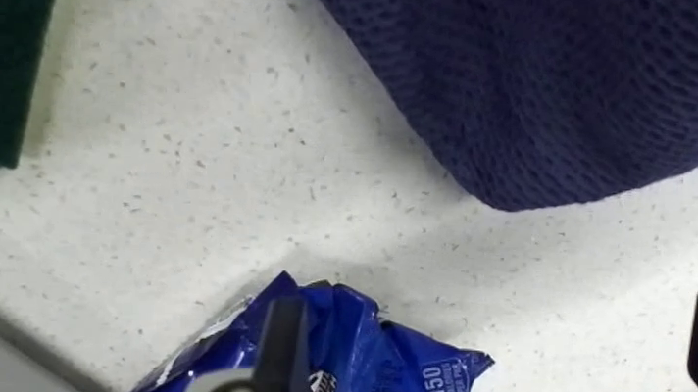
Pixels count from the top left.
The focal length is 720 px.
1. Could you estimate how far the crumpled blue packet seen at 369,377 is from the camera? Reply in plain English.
I'd estimate 11.2 inches.
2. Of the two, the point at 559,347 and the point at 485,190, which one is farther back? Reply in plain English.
Farther: the point at 559,347
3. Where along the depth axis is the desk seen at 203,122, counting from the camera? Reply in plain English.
10.5 inches.
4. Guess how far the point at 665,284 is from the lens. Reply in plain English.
That's 13.7 inches.
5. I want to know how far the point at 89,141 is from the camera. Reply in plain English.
10.4 inches.
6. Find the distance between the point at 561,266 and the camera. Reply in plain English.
13.0 inches, roughly.
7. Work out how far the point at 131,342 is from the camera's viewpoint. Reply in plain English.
Roughly 12.4 inches from the viewpoint.
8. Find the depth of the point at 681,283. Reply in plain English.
Close to 13.7 inches.
